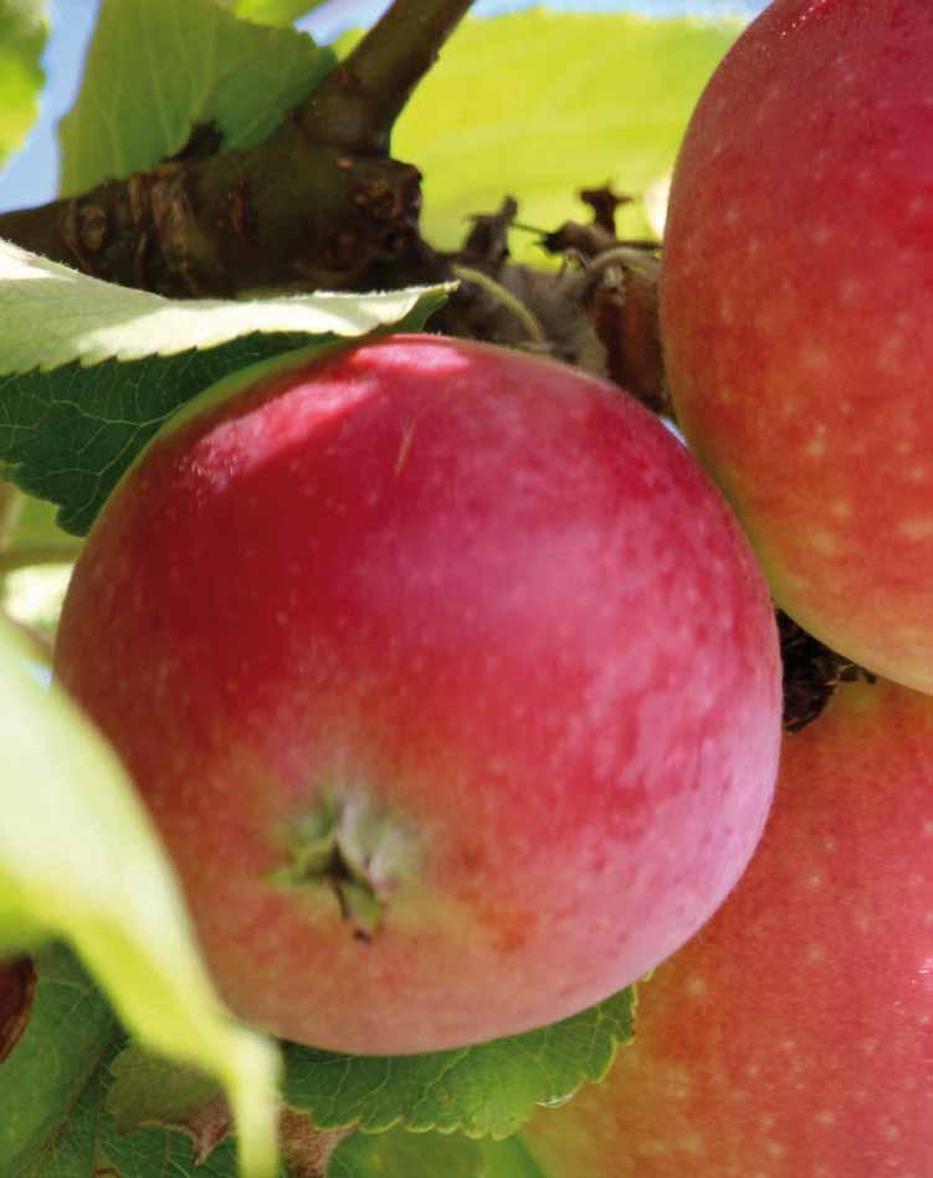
**The green leaf at pixel (461, 1077): less than 500 millimeters from camera?**
yes

**i need the depth for the surface at (109, 840)**
roughly 171 millimeters

**Check whether the distance from the camera to the apple calyx at pixel (350, 856) exceeds 100 millimeters.**
yes

**what depth is the large red apple at pixel (429, 690) at**
roughly 250 millimeters

**The apple calyx at pixel (350, 856) and the green leaf at pixel (461, 1077): distance?**
roughly 78 millimeters

**So how far away from us is the surface at (297, 561) in this picture?**
roughly 256 millimeters

**Give the depth of the surface at (598, 943) relative to the camera.**
roughly 263 millimeters

